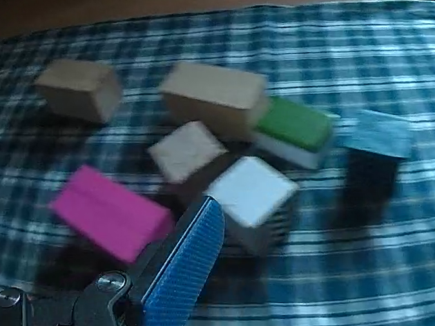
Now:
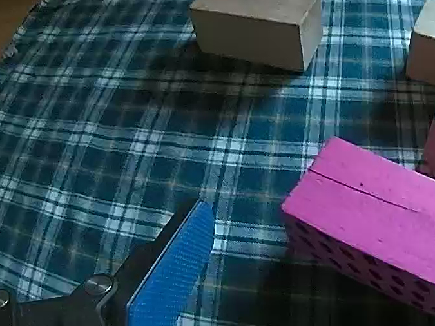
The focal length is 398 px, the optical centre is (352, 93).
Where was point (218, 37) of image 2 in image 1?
[54, 102]
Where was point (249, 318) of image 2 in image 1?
[49, 282]
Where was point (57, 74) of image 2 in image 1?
out of view
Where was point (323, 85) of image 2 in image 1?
[115, 133]
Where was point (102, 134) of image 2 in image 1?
out of view
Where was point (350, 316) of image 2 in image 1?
hidden
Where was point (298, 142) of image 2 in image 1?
hidden
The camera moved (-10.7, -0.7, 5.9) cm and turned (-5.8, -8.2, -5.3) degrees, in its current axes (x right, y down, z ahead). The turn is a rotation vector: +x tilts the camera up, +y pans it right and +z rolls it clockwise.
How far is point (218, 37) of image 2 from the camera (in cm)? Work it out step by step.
Match in image 1: (54, 102)
Lens distortion: too large to triangulate
Depth by eye ≈ 18.8 cm
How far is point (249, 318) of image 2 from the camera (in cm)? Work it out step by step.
Match in image 1: (49, 282)
Lens distortion: too large to triangulate
Depth by eye ≈ 11.3 cm
